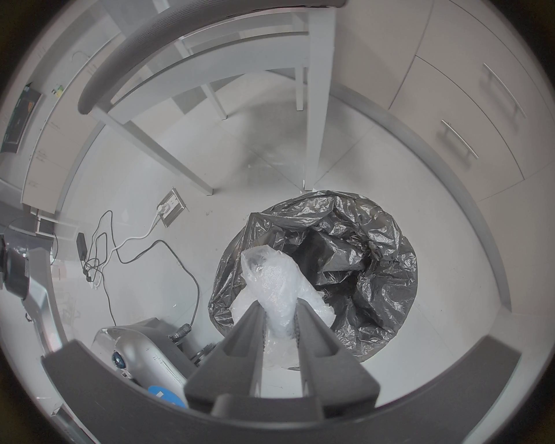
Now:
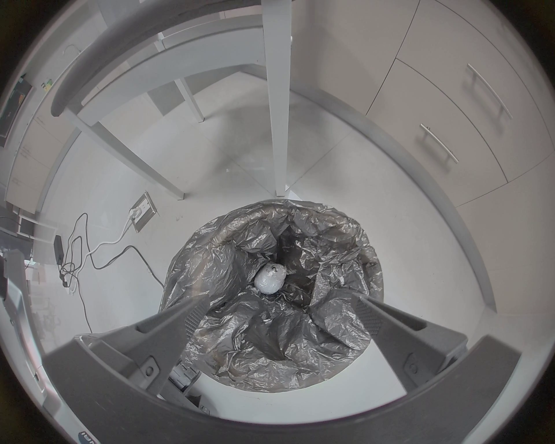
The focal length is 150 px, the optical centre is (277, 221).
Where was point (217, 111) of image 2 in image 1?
[240, 108]
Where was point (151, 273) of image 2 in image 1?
[181, 266]
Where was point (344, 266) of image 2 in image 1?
[384, 255]
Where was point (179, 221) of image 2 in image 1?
[209, 215]
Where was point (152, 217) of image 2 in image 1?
[181, 212]
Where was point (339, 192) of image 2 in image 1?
[365, 186]
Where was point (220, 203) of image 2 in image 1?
[250, 198]
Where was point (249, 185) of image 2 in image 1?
[277, 180]
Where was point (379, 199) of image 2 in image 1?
[403, 193]
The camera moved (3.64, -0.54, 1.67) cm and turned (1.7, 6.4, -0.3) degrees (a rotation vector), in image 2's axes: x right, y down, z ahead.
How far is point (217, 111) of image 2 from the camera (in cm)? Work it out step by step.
Same point in image 1: (240, 108)
Lens distortion: too large to triangulate
Estimated depth ≈ 54.8 cm
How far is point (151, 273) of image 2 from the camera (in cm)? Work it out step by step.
Same point in image 1: (181, 266)
Lens distortion: too large to triangulate
Estimated depth ≈ 38.6 cm
